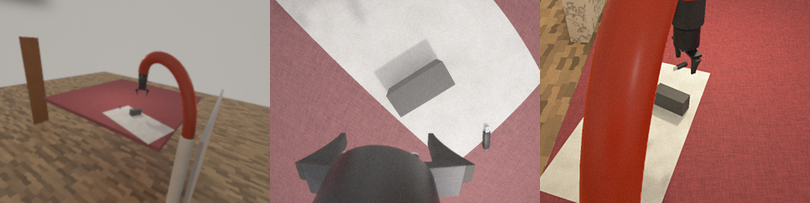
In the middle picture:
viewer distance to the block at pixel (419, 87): 23.9 cm
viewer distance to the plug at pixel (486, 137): 30.4 cm
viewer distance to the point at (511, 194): 37.2 cm
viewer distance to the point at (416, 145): 31.9 cm
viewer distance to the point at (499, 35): 26.0 cm
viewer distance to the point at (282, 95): 28.9 cm
